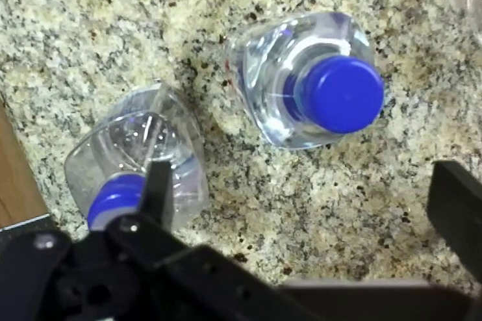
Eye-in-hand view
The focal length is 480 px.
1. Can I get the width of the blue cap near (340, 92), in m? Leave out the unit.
0.032
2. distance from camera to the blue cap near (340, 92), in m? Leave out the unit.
0.186
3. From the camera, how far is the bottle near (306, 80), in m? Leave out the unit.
0.194
